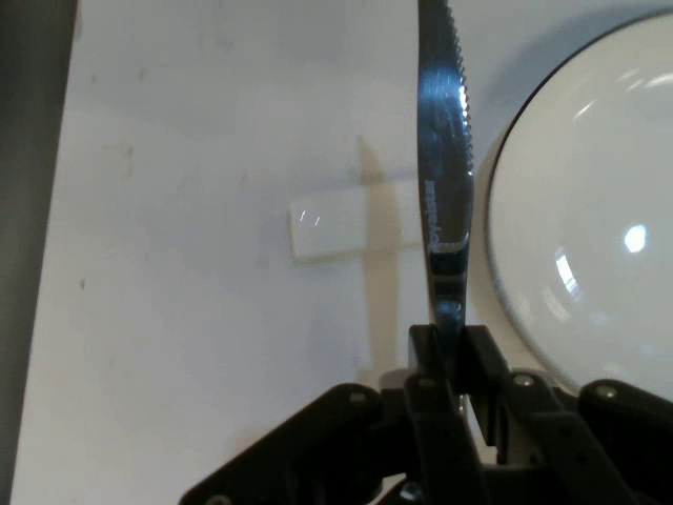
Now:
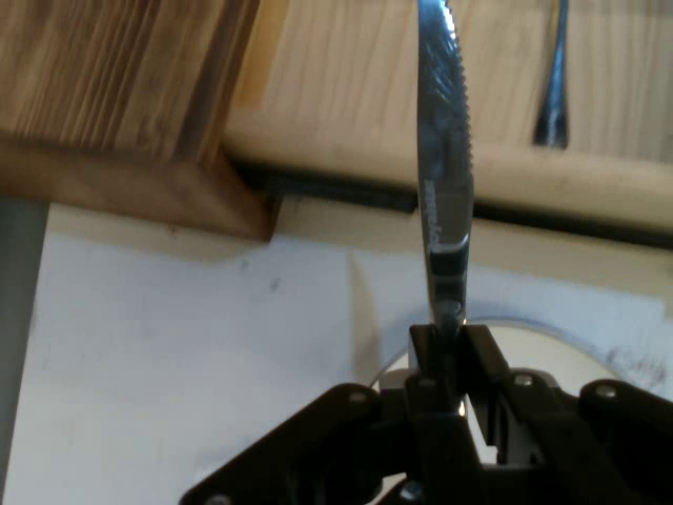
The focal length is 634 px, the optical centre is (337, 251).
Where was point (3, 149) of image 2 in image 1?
out of view
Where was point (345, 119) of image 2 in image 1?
out of view
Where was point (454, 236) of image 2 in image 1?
moved
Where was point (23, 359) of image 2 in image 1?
[71, 76]
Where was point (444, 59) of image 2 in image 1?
moved
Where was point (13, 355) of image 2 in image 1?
[58, 71]
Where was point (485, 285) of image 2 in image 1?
out of view
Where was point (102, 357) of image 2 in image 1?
[169, 76]
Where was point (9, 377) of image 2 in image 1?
[55, 97]
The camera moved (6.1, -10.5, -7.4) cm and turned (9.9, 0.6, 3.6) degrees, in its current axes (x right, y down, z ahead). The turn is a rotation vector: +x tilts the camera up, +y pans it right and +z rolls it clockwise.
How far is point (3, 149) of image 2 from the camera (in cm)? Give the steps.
In image 1: out of view, so can't triangulate
Depth ≈ 37.8 cm
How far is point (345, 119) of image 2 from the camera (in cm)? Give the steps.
In image 1: out of view, so can't triangulate
Depth ≈ 44.2 cm
